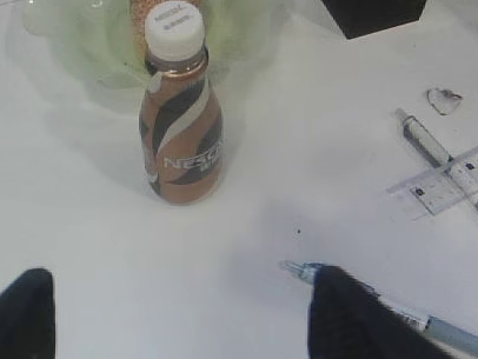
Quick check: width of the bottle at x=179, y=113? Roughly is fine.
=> Approximately 2 inches.
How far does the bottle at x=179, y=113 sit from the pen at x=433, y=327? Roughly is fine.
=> My estimate is 8 inches.
